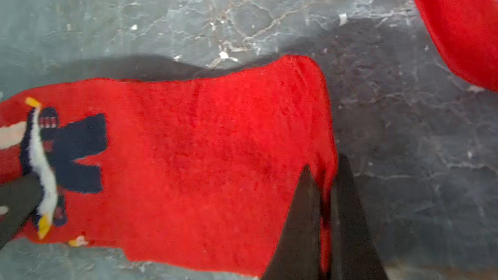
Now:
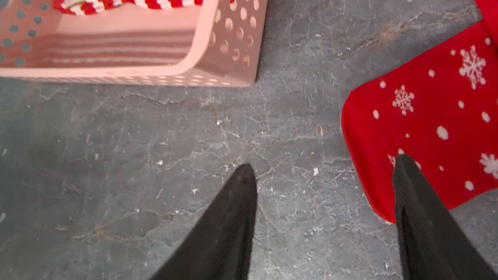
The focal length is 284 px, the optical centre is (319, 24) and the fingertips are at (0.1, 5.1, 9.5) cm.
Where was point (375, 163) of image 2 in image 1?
out of view
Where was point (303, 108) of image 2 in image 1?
out of view
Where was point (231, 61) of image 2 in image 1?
out of view
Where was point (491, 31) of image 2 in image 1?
out of view
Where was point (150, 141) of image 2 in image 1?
[119, 3]
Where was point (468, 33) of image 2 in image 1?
out of view
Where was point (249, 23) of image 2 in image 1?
out of view
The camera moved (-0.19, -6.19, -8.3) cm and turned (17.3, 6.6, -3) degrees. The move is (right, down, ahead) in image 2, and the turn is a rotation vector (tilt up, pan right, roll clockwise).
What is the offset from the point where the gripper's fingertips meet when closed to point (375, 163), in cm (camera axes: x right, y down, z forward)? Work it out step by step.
Same point in image 1: out of view, so can't triangulate
Estimated depth ≈ 18.7 cm
Right of the camera ≈ 3.6 cm
Down from the camera ≈ 8.5 cm
Offset = (right, down, depth) − fingertips = (3.6, 8.5, 18.7) − (0.1, 5.1, 9.5) = (3.5, 3.4, 9.2) cm
Between the fingers? no
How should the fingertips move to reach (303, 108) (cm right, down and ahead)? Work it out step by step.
Same point in image 1: out of view, so can't triangulate
Estimated depth ≈ 21.7 cm
Right of the camera ≈ -1.2 cm
Down from the camera ≈ 6.0 cm
Offset = (right, down, depth) − fingertips = (-1.2, 6.0, 21.7) − (0.1, 5.1, 9.5) = (-1.3, 0.9, 12.2) cm
Between the fingers? no
